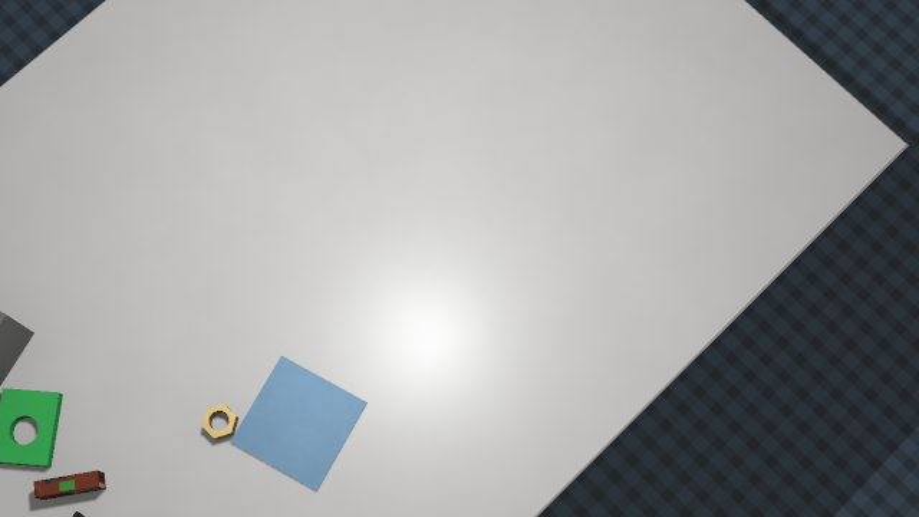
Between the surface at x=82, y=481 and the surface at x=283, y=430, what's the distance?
167 mm
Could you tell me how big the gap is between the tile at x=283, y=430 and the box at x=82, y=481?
107 mm
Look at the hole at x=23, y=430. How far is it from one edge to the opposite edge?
24 mm
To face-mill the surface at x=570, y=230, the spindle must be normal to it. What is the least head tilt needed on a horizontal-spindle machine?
90 deg
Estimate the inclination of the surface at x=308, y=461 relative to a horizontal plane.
0 deg
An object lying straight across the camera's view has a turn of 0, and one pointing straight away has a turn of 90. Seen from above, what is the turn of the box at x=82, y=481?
10 deg
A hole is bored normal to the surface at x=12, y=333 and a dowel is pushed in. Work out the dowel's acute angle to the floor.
0 deg
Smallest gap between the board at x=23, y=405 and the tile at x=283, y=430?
147 mm
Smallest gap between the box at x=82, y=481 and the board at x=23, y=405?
12 mm
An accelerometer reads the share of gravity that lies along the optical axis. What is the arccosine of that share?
15 deg
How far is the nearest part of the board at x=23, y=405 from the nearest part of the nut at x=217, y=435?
124 mm
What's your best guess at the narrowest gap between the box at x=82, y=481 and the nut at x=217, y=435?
90 mm
